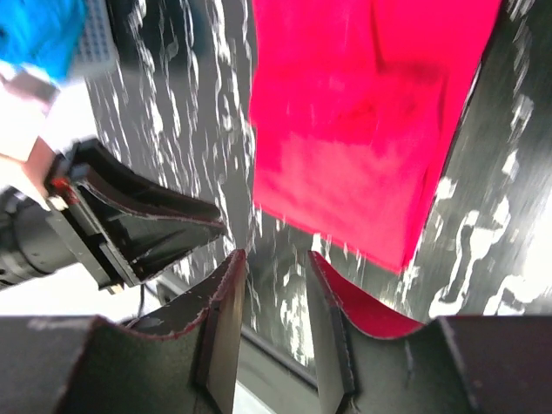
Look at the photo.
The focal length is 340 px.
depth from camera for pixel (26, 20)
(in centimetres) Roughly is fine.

I'd say 39 centimetres.

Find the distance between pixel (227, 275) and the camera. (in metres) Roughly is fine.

The depth is 0.11 metres.

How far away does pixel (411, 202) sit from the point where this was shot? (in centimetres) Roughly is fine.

That's 26 centimetres.

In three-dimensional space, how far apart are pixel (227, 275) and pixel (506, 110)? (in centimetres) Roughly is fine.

It comes to 21 centimetres.

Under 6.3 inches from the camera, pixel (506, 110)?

no

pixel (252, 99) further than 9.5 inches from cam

yes

